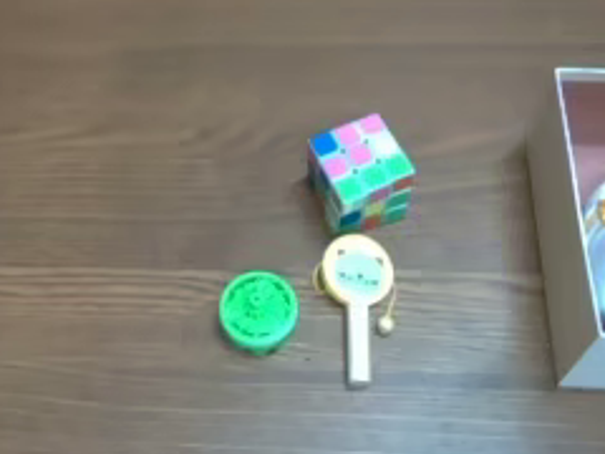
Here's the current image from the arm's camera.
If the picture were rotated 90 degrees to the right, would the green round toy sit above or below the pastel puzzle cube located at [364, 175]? above
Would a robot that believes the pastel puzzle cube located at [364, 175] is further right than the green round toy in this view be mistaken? no
